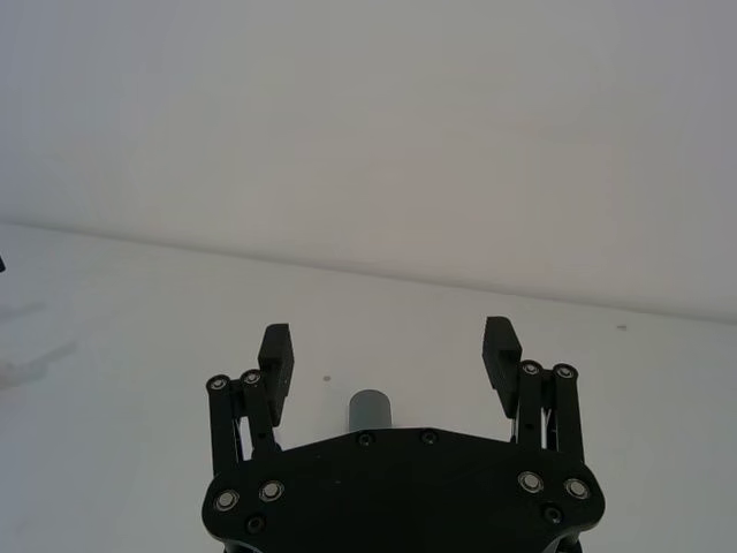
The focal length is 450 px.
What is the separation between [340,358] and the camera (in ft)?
1.196

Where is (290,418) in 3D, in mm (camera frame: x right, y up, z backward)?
(-56, -99, -314)

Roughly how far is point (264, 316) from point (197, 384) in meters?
0.089

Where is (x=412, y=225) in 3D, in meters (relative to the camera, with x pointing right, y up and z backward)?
(0.039, 0.047, -0.420)

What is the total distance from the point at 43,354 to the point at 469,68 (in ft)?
1.313

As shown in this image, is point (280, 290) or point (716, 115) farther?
point (280, 290)

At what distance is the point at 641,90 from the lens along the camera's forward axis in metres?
0.324

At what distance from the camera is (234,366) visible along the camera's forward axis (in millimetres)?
354

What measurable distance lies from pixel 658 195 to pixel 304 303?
0.311m

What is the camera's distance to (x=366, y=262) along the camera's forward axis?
1.498ft

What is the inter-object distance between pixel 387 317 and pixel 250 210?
0.575ft

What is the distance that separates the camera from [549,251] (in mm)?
407

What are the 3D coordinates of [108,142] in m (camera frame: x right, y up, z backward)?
(-0.257, 0.132, -0.441)

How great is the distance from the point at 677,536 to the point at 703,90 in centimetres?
29.4

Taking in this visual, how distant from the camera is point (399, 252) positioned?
0.441 m

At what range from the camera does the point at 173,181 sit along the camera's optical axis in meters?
0.452

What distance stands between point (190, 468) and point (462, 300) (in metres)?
0.271

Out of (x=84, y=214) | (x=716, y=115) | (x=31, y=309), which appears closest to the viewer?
(x=716, y=115)

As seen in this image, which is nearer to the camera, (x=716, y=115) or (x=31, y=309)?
(x=716, y=115)

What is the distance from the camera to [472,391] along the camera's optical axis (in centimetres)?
34.1

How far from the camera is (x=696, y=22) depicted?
29.9 centimetres

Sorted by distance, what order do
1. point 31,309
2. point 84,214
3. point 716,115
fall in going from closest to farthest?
point 716,115, point 31,309, point 84,214
